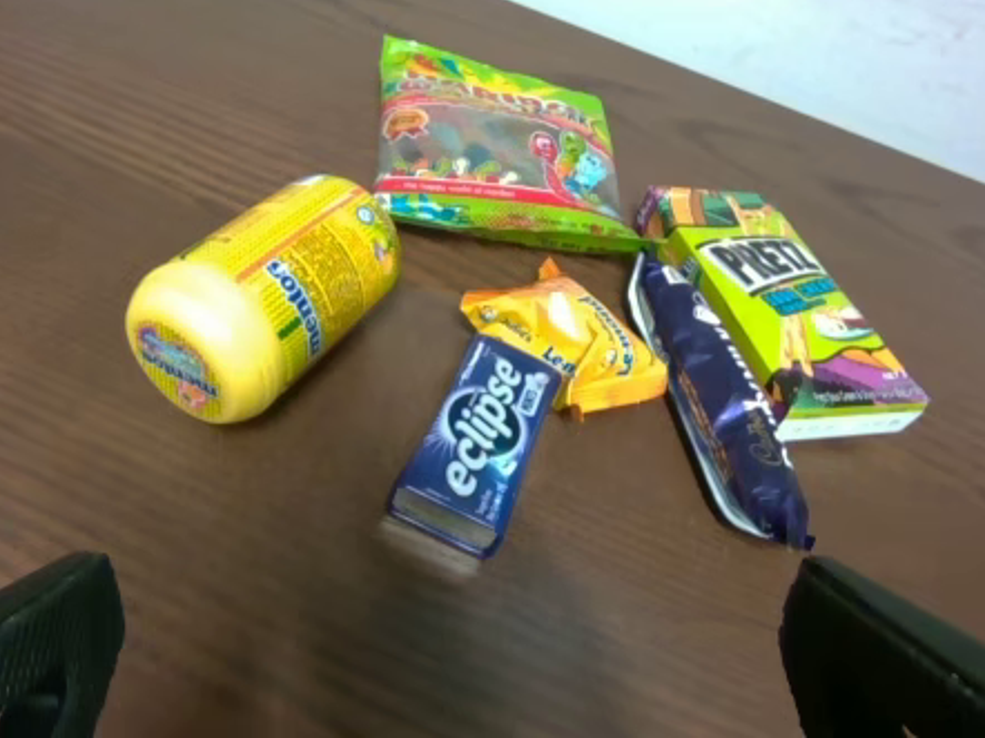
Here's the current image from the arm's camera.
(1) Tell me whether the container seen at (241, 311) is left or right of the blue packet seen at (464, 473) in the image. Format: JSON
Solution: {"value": "left"}
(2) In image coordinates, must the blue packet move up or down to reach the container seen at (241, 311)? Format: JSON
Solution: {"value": "up"}
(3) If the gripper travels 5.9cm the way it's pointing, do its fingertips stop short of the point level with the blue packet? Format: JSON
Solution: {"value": true}
